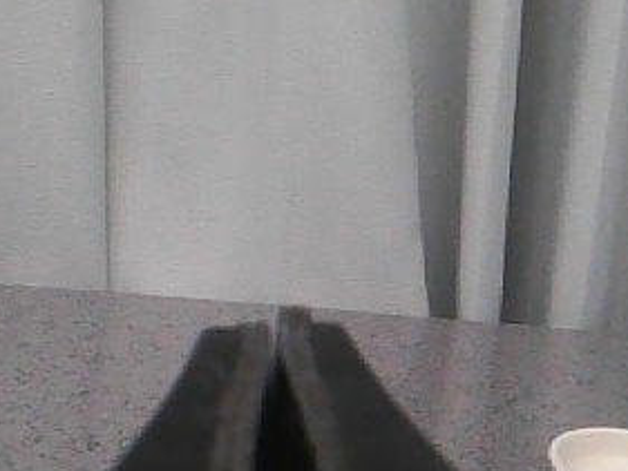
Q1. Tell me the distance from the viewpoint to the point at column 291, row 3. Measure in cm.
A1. 60.7 cm.

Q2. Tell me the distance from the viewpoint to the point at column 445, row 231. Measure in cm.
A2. 66.5 cm.

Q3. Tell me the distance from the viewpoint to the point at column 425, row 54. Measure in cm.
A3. 64.1 cm.

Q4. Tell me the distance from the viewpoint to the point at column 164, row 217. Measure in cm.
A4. 64.8 cm.

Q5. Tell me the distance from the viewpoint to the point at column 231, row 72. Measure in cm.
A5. 62.7 cm.

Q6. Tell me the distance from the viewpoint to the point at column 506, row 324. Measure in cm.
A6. 69.8 cm.

